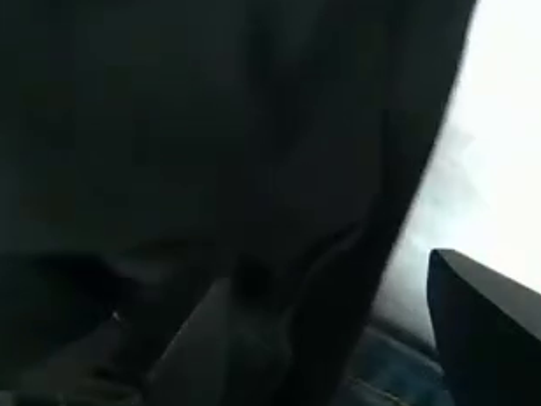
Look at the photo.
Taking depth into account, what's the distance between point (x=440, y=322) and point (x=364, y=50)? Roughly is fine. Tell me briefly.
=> Around 73 mm.
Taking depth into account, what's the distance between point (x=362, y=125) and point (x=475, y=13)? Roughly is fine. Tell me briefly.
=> Around 40 mm.
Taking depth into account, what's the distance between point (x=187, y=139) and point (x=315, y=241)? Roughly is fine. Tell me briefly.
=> Around 44 mm.
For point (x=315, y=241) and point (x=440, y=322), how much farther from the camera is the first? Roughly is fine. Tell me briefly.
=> That's about 53 mm.
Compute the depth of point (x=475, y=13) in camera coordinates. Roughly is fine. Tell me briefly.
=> 141 mm, roughly.
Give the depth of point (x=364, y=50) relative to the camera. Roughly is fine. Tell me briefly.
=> The depth is 143 mm.
